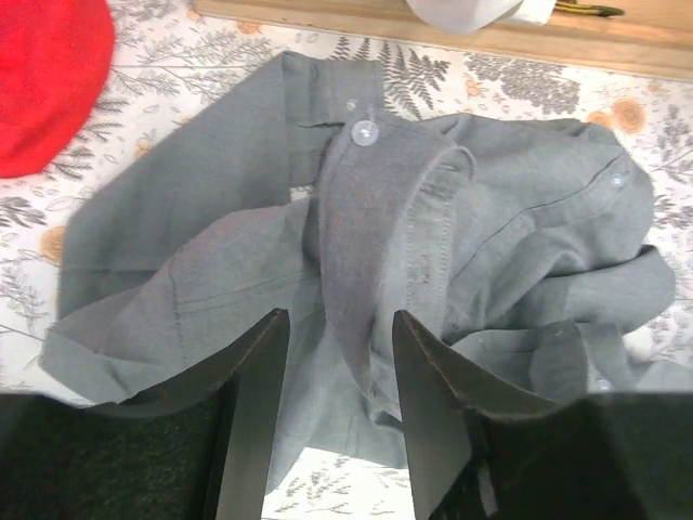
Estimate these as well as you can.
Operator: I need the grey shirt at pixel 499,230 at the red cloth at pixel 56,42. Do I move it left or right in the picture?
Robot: left
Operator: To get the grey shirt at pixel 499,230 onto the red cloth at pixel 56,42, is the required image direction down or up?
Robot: up
